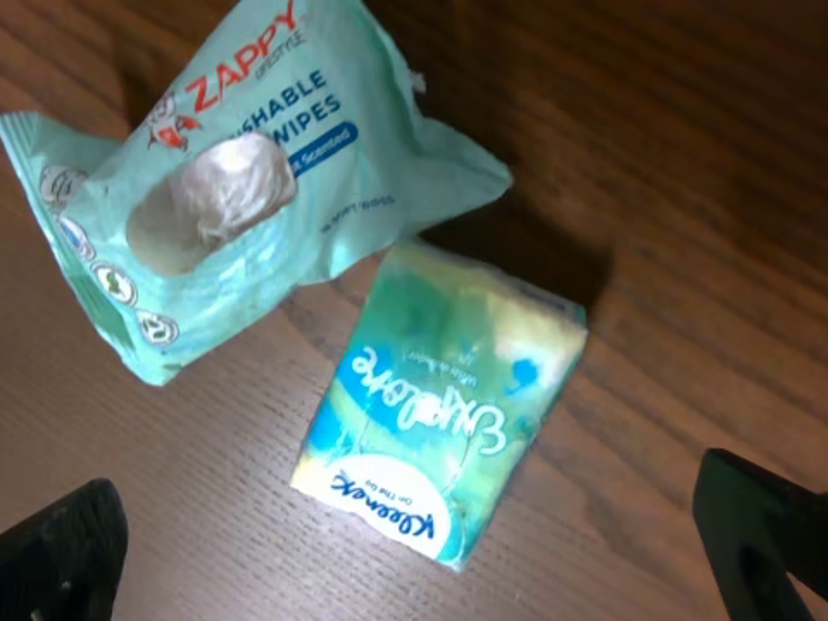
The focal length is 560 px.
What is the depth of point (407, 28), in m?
0.148
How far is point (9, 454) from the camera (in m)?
0.211
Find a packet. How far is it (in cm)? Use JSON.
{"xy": [464, 345], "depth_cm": 13.1}
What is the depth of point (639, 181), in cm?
14.1
